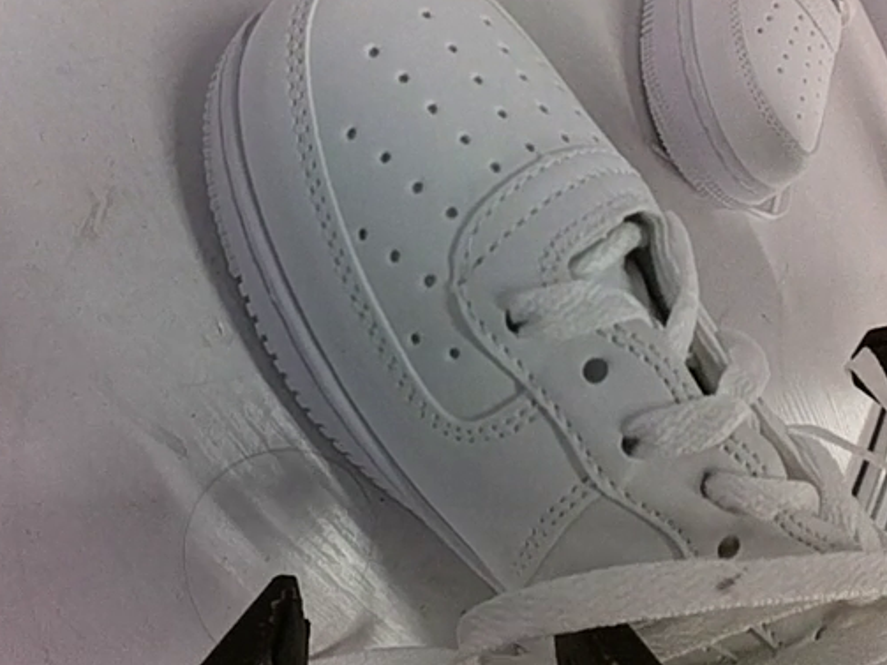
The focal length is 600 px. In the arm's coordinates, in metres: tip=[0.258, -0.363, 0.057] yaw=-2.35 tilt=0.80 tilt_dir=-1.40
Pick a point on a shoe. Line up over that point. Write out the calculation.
Shoe: at (466, 279)
Spot straight below the gripper: (439, 598)
Gap right in the picture ~ -0.001 m
Gap up in the picture ~ 0.054 m
Picture right, in the arm's axes = (cos(yaw), sin(yaw)) = (cos(-2.35), sin(-2.35)) = (-0.703, -0.711)
Picture up, in the arm's axes = (-sin(yaw), cos(yaw)) = (0.711, -0.703)
Move = gap right * picture right + gap up * picture up = -0.001 * (-0.703, -0.711) + 0.054 * (0.711, -0.703) = (0.039, -0.037) m
Goal = tip + move = (0.258, -0.363) + (0.039, -0.037) = (0.297, -0.400) m
Length of the move = sqrt(0.039**2 + (-0.037)**2) = 0.054 m
Already lined up (within 0.02 m)? 0.054 >= 0.02, so no
